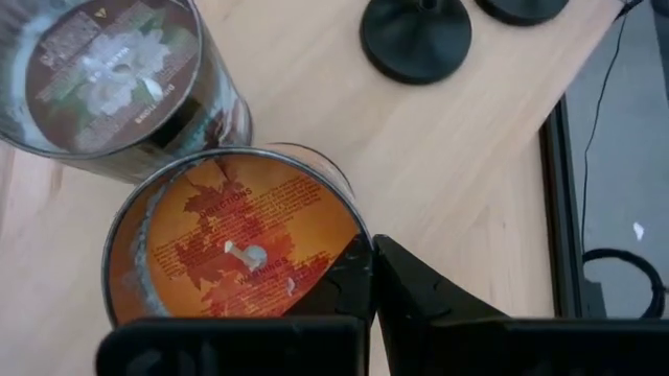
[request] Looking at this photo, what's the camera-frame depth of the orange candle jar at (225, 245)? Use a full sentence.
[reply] The camera depth at the orange candle jar at (225, 245) is 11 centimeters.
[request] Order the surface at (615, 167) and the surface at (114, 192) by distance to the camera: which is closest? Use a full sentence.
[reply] Of the surface at (114, 192) and the surface at (615, 167), the one nearer the lens is the surface at (114, 192).
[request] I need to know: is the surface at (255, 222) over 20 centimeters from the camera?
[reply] no
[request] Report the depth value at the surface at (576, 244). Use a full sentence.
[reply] The surface at (576, 244) is at a depth of 33 centimeters.
